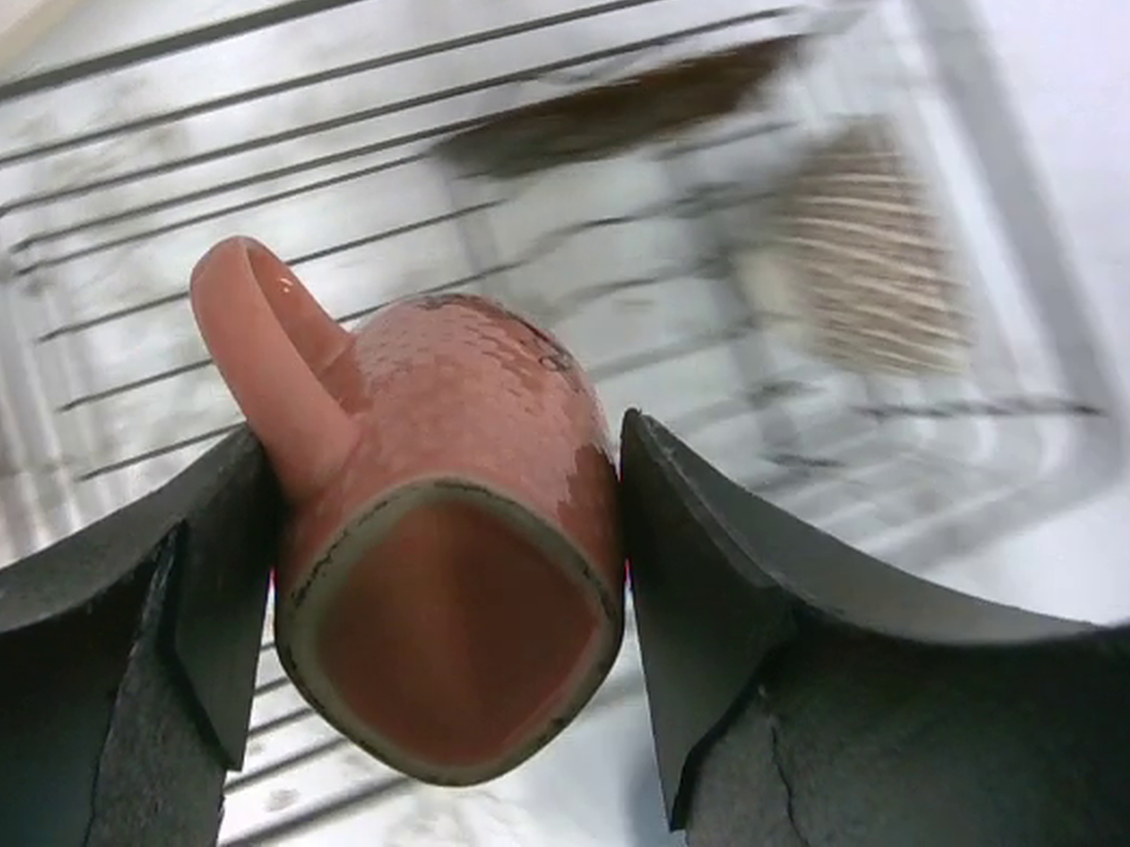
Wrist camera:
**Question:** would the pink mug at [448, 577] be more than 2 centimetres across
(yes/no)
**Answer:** Yes.

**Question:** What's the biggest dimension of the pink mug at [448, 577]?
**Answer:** 8 centimetres.

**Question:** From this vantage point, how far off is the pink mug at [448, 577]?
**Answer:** 11 centimetres.

